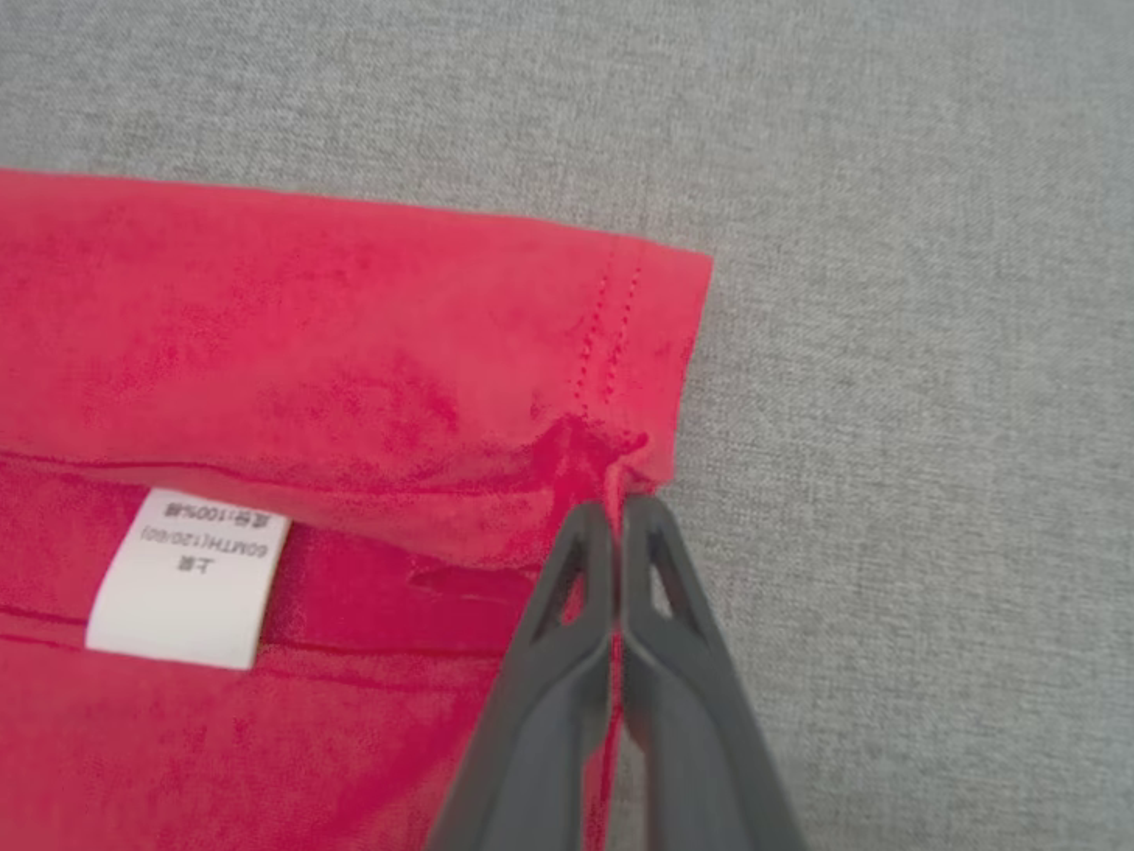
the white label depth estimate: 11.9 cm.
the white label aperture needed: 2.5 cm.
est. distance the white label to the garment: 4.2 cm.
